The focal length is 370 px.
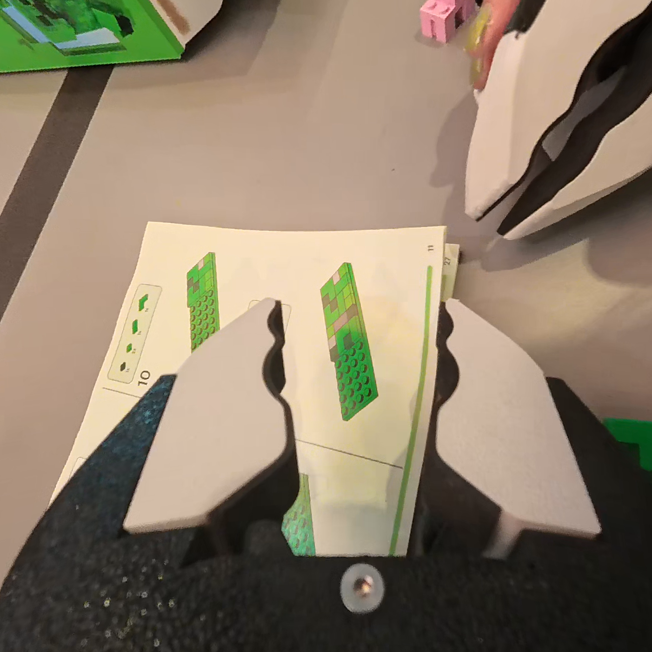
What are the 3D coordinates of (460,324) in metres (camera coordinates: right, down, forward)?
(0.040, 0.000, 0.107)

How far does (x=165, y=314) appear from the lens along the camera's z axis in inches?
8.25

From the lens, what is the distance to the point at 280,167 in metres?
0.210

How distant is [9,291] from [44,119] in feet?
0.450

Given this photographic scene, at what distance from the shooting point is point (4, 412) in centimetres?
23.5

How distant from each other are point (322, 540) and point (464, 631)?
118mm

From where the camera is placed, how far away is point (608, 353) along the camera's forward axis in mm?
132

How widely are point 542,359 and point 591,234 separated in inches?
2.22

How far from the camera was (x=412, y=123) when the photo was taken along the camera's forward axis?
188mm

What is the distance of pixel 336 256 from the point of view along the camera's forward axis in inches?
7.14

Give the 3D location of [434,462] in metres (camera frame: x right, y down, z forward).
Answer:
(0.021, 0.026, 0.070)

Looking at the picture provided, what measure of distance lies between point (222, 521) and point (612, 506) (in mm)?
66

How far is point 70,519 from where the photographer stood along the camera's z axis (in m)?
0.065

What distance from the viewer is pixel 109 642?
47 millimetres

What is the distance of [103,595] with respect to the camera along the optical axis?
2.15 inches

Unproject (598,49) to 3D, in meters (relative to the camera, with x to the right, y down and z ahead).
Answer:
(0.078, -0.079, 0.100)
